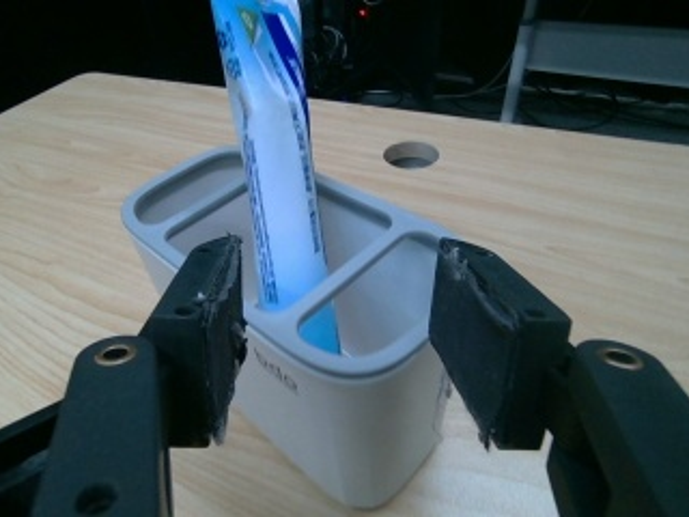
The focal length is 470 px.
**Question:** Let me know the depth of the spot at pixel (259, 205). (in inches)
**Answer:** Approximately 7.0 in.

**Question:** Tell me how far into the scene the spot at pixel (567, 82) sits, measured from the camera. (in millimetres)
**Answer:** Roughly 1927 mm.

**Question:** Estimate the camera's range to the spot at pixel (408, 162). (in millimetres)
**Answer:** It's about 459 mm away.

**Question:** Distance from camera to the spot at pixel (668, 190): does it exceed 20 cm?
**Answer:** yes

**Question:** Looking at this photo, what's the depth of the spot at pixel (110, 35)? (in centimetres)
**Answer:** About 116.4 cm from the camera.

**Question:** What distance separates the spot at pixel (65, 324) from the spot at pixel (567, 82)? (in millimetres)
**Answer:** approx 2078 mm

